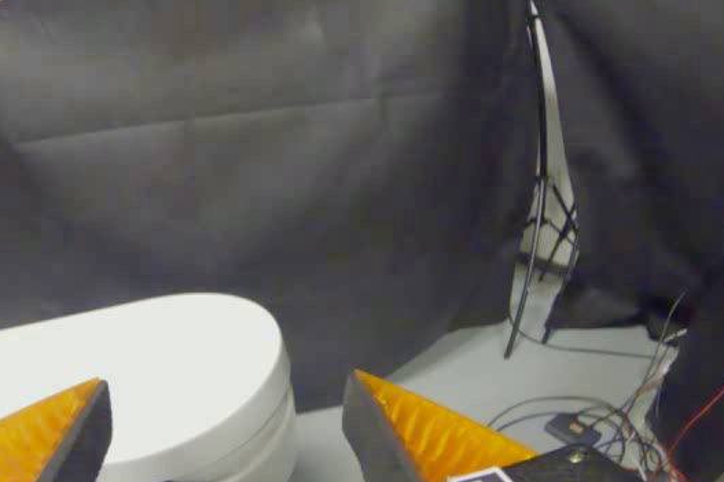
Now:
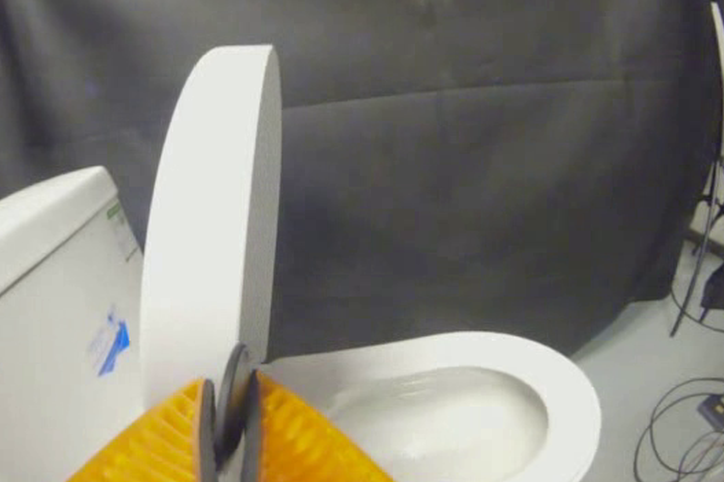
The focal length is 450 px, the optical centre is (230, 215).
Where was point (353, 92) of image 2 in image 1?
[109, 123]
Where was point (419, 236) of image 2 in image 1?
[174, 252]
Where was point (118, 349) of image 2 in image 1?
out of view
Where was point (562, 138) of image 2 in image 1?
[314, 156]
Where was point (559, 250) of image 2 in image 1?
[327, 266]
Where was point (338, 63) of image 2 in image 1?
[98, 98]
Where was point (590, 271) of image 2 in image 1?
[370, 287]
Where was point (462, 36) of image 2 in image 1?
[209, 69]
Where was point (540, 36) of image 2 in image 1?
[291, 63]
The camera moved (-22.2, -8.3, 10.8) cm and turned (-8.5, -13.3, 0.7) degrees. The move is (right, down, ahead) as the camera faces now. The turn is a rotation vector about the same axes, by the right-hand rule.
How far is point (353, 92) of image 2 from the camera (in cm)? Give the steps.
In image 1: (109, 123)
Lens distortion: too large to triangulate
Estimated depth ≈ 62.9 cm
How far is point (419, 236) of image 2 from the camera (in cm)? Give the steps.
In image 1: (174, 252)
Lens distortion: too large to triangulate
Estimated depth ≈ 68.8 cm
